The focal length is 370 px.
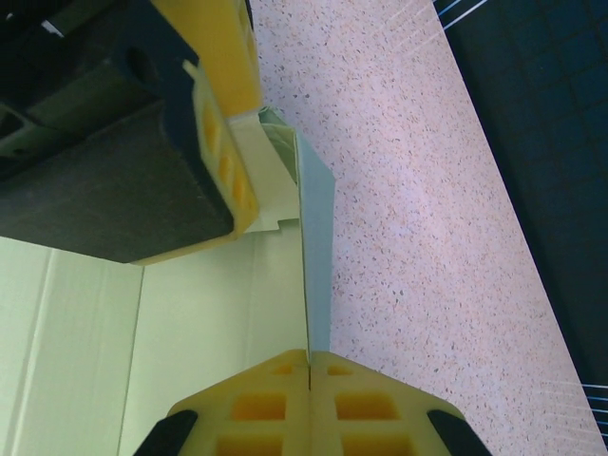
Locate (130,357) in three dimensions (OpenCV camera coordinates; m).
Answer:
(-0.081, 0.058, 0.171)

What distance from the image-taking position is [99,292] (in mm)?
165

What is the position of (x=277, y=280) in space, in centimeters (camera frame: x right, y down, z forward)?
(-1.2, 2.1, 16.2)

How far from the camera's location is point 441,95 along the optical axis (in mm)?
409

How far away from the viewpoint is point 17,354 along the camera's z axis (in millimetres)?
145

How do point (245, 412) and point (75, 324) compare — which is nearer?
point (245, 412)

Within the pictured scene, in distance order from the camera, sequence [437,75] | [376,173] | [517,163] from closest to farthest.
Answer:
[376,173] → [437,75] → [517,163]

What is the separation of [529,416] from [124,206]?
44.8cm

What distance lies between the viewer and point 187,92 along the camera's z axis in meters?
0.068

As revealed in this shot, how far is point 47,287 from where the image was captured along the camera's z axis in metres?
0.154

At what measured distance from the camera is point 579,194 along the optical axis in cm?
42.7

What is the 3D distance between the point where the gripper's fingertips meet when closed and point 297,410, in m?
0.029

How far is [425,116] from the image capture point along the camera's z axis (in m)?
0.378

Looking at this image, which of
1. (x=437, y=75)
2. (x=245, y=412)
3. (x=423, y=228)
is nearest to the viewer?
(x=245, y=412)

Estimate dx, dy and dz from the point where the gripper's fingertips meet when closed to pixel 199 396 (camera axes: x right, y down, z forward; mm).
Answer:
(-21, -4, -24)

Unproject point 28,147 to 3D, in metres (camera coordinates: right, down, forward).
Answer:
(-0.051, -0.015, 0.068)

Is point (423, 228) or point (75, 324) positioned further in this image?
point (423, 228)

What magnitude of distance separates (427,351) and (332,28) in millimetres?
283

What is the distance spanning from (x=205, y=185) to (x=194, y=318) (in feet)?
0.360

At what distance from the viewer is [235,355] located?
6.30 inches

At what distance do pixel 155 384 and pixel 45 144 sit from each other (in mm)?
133

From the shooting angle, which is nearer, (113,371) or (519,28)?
(113,371)

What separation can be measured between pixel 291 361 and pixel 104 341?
0.119 m

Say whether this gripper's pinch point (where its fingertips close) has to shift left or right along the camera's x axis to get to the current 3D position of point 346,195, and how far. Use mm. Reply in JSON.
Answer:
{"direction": "right", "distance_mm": 30}

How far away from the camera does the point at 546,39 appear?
0.403 metres

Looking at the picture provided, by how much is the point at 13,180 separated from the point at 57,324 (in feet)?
0.328

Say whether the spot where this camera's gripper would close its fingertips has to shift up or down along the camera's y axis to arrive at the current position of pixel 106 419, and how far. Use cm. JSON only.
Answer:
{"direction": "down", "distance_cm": 4.7}
